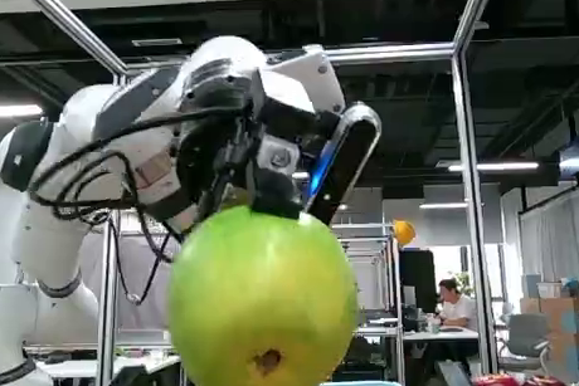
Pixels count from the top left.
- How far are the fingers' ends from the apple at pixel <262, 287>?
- About 48 mm from the apple at pixel <262, 287>.
